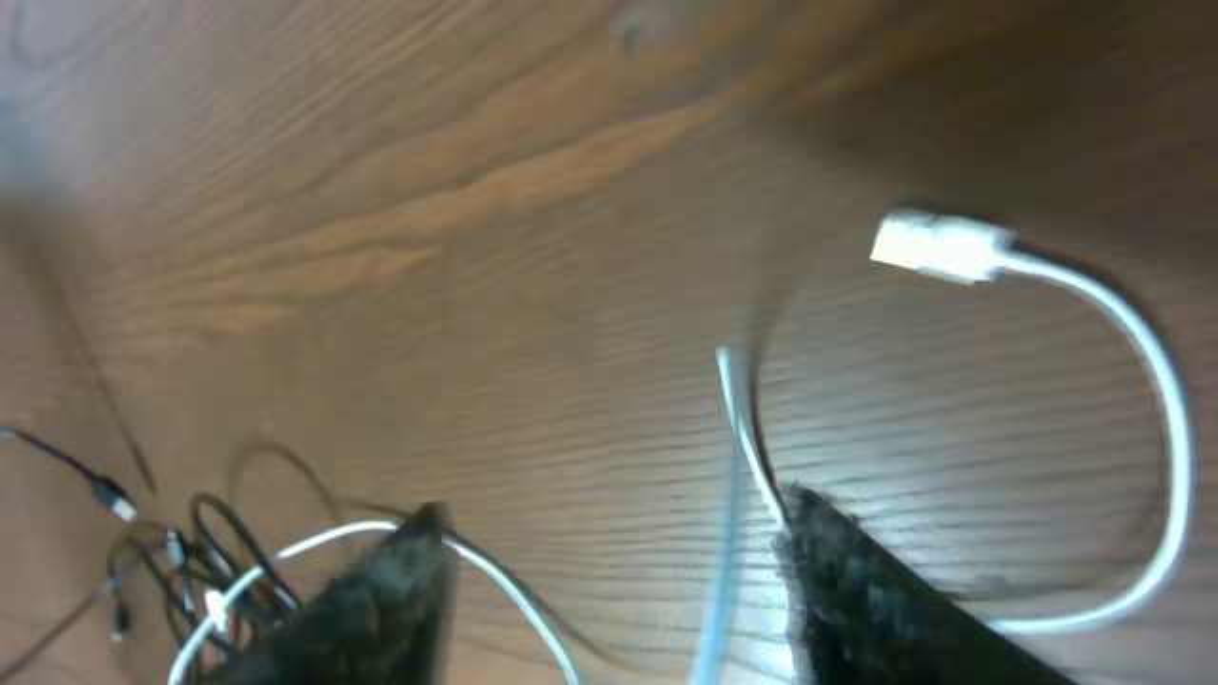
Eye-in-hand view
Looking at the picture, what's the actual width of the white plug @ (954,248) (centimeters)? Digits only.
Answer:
1.5
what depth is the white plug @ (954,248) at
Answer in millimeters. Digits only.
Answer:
159
